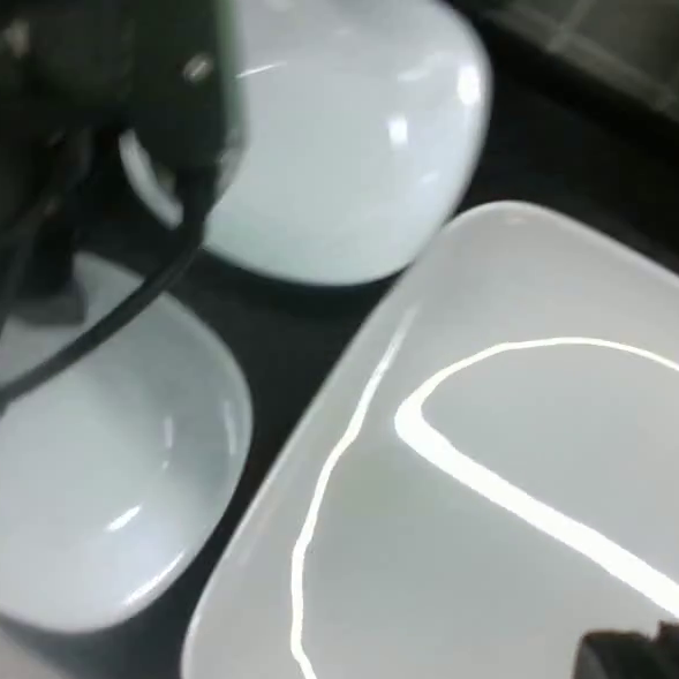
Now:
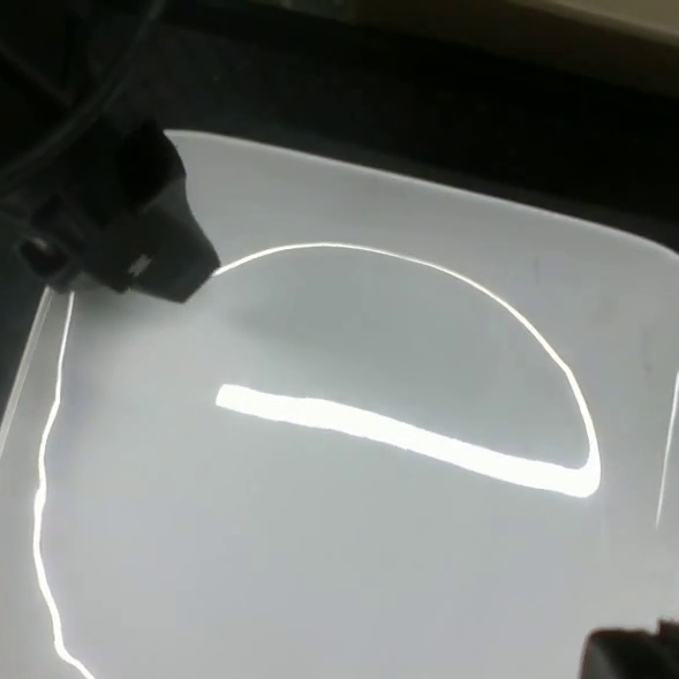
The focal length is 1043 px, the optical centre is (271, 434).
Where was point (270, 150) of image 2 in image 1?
[617, 248]
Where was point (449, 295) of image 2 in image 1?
out of view
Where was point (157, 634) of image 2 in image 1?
[369, 663]
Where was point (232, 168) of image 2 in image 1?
[574, 254]
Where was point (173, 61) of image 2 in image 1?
[542, 131]
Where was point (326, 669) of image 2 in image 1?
out of view
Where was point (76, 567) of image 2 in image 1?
[314, 576]
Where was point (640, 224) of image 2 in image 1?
out of view
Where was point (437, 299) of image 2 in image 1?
out of view
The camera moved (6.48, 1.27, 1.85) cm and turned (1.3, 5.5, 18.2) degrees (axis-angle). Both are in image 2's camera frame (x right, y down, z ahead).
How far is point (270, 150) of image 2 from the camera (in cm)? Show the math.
Same point in image 1: (617, 248)
Lens distortion: small
With the camera's turn undone = (617, 248) rotated by (-1.3, -5.5, -18.2) degrees = (440, 196)
Parallax in x = 440 − 270 = 170 px
Pixels from centre = 440 − 271 = 169 px
Depth = (focal length × move right − pixels from centre × move ahead) / parallax = (1043 × 6.48 − 169 × 1.85) / 170 = (6758.64 − 312.65) / 170 = 6445.99 / 170 = 37.9 cm
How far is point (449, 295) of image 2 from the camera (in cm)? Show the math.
Same point in image 1: out of view, so can't triangulate
Depth ≈ 38.9 cm
